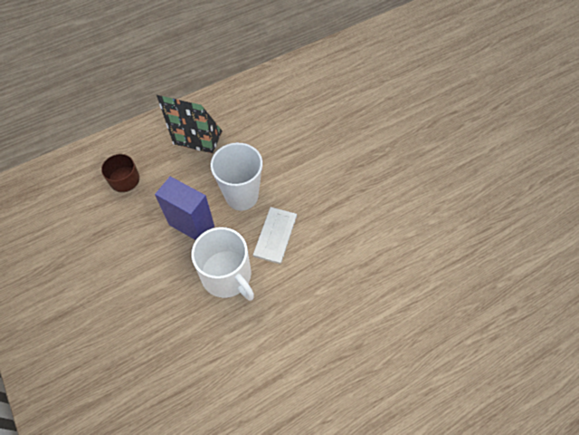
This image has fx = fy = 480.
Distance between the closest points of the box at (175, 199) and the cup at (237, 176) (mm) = 35
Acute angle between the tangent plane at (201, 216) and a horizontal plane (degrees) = 90
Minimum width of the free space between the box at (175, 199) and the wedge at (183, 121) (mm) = 133
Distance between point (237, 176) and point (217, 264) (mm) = 173
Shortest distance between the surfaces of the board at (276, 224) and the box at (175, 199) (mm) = 87
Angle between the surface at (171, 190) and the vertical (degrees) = 90
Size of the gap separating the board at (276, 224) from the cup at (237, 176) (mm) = 29
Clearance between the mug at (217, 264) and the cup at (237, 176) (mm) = 72
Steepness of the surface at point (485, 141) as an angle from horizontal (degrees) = 0
